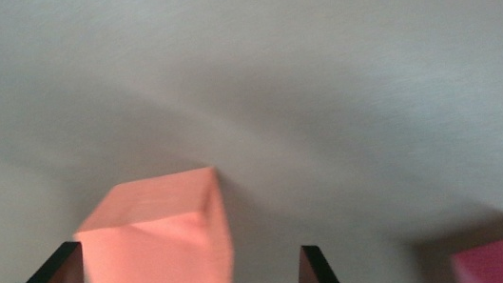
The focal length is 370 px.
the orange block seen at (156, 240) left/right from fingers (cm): 1.7 left
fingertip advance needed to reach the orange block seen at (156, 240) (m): 0.007
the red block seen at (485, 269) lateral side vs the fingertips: right
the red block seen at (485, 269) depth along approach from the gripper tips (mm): 46
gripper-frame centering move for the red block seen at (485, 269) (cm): 16.7 right, then 2.5 down
